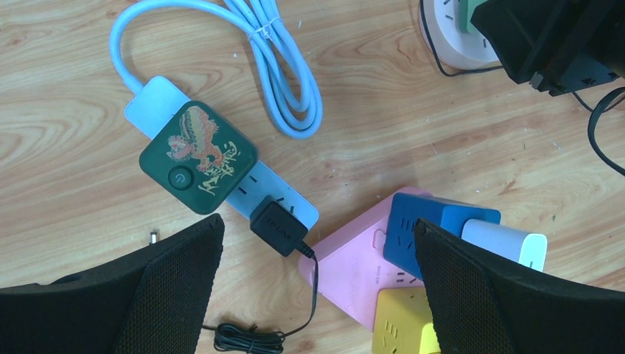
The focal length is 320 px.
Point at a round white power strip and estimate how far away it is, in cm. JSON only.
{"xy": [465, 51], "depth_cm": 28.0}
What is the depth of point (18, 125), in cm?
25.5
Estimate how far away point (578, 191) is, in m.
0.346
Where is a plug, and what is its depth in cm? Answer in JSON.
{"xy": [276, 225], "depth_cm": 21.9}
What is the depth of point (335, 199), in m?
0.303
